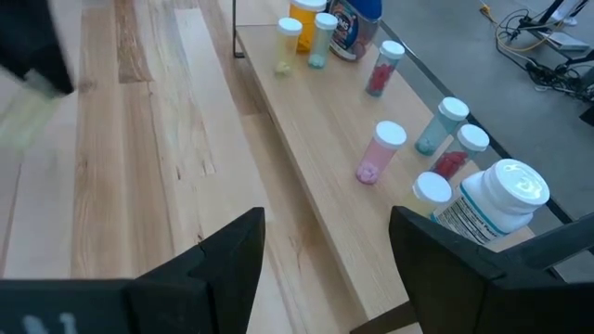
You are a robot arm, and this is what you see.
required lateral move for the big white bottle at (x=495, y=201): Right
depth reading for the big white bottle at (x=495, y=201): 21 cm
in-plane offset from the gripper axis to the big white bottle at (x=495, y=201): Right: 13 cm; down: 4 cm
